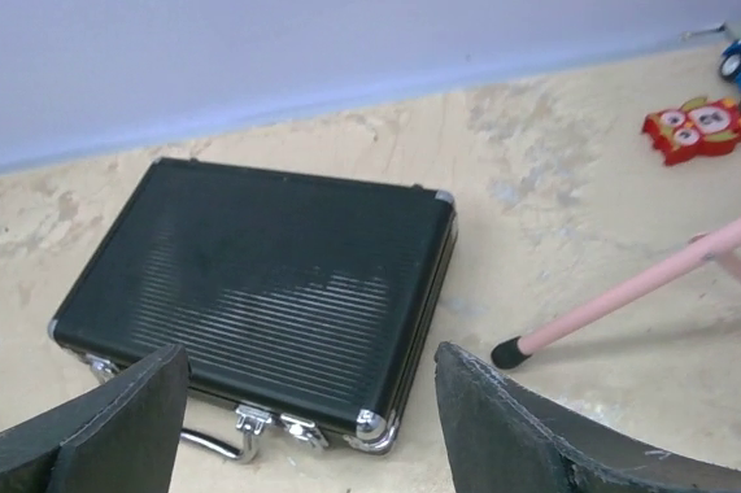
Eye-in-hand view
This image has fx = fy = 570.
Seen from the wrist camera, the case is offset from the fingertips by 1.5 inches to the left.
